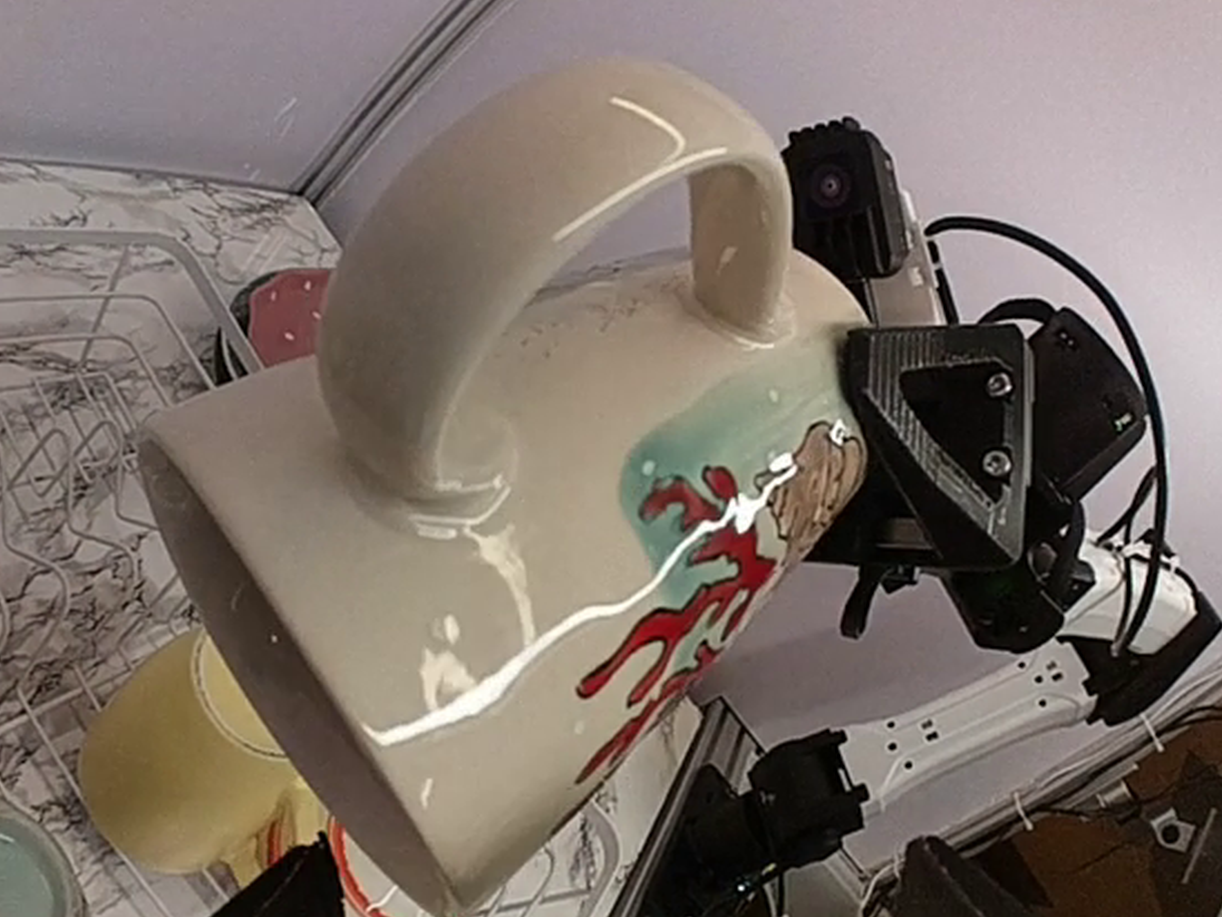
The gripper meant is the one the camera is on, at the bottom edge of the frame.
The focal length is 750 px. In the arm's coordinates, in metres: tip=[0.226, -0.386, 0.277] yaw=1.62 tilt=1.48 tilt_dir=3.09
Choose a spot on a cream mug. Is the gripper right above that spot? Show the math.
Cream mug: pixel (469, 538)
Where the gripper would land: below the picture
Error right in the picture ≈ -0.044 m
Error up in the picture ≈ 0.020 m
Picture right, in the arm's axes = (cos(yaw), sin(yaw)) = (cos(1.62), sin(1.62)) = (-0.049, 0.999)
Picture up, in the arm's axes = (-sin(yaw), cos(yaw)) = (-0.999, -0.049)
Move = error right × picture right + error up × picture up = -0.044 × (-0.049, 0.999) + 0.020 × (-0.999, -0.049) = (-0.018, -0.045) m
New position = tip + move = (0.226, -0.386) + (-0.018, -0.045) = (0.208, -0.431) m
Distance to move = √((-0.018)² + (-0.045)²) = 0.048 m
Lined up (within 0.02 m)? 0.048 ≥ 0.02, so no
